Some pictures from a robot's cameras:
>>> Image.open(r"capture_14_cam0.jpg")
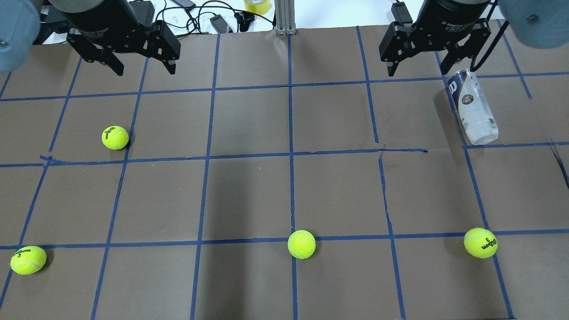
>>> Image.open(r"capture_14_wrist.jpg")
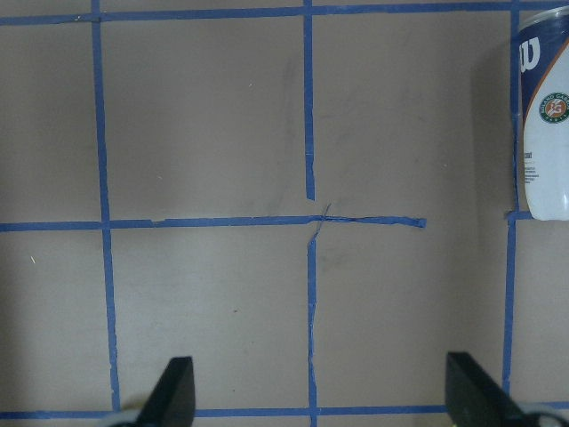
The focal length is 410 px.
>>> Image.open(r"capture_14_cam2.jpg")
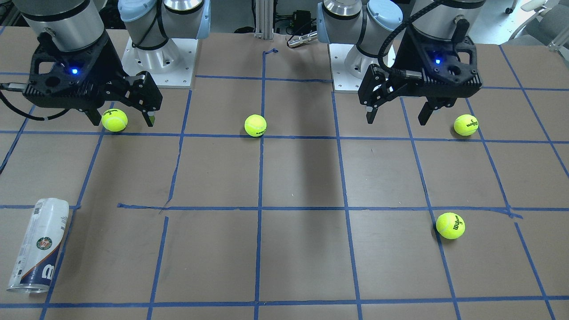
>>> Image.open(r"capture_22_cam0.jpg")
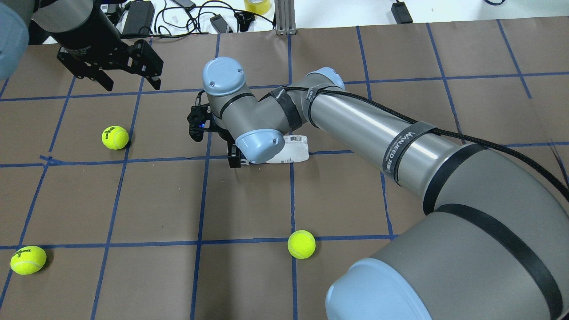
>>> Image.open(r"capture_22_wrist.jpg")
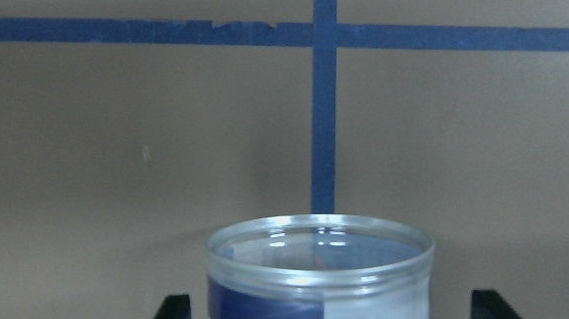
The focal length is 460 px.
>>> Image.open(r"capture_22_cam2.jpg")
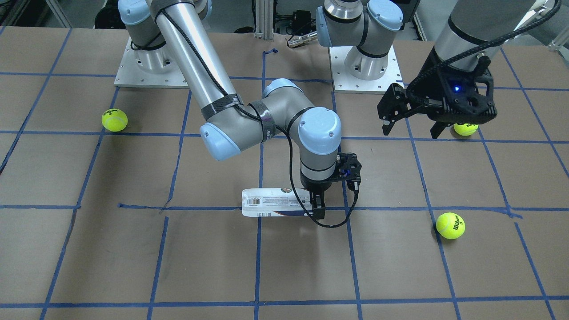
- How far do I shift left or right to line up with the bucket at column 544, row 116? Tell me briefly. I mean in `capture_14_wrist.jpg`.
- 25.1 centimeters to the right or so.
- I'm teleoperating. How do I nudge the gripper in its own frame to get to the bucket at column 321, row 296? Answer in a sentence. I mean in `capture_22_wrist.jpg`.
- You'd move 0.4 centimeters to the left, 1.9 centimeters up and 3.6 centimeters back.
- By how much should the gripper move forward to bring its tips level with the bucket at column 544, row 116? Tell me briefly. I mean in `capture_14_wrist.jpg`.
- 28.0 centimeters more.
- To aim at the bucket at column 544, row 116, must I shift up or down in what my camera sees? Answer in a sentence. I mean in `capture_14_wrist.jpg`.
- Shift up.
